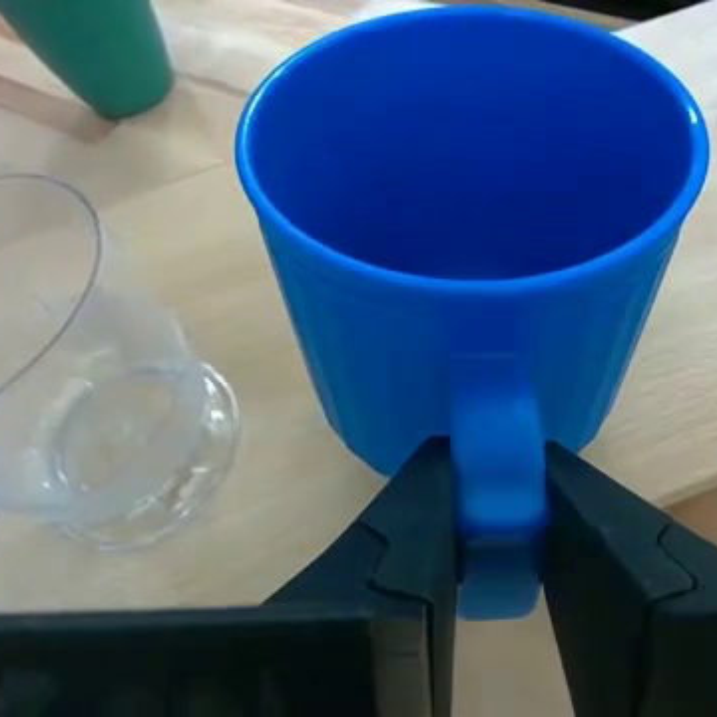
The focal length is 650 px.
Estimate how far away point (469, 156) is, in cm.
16.6
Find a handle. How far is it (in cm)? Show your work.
Position in the image: (496, 429)
Edge pixels: (492, 356), (507, 618)
Apparent size = sqrt((507 - 492)^2 + (618 - 356)^2) = 262 px
Actual size: about 4.2 cm
Depth = focal length * actual size / apparent size = 650 * 4.2 / 262 = 10.4 cm
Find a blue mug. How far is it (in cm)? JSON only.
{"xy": [471, 152], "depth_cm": 16.5}
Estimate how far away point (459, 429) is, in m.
0.096
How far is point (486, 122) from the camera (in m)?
0.159
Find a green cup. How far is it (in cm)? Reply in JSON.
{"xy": [94, 38], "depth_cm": 33.4}
